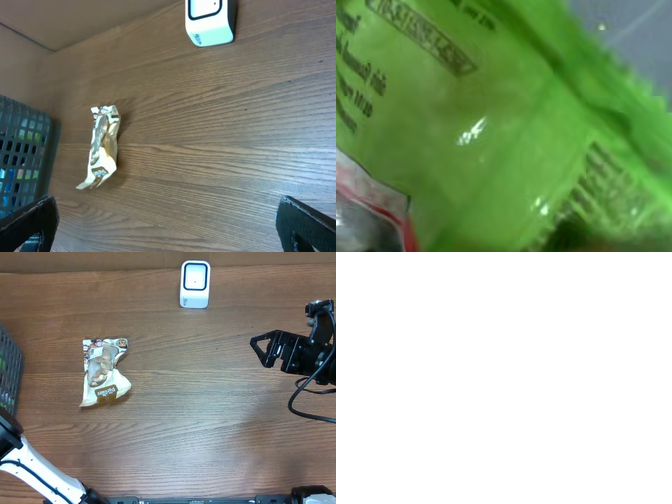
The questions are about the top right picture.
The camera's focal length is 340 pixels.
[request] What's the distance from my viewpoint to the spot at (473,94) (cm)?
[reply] about 8.5 centimetres
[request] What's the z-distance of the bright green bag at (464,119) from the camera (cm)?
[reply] about 8.5 centimetres
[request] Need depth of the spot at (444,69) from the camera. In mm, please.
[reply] about 82 millimetres
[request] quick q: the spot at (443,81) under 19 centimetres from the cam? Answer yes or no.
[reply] yes
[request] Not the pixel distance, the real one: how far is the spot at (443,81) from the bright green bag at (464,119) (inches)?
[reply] about 0.4 inches
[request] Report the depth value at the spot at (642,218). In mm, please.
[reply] about 95 millimetres
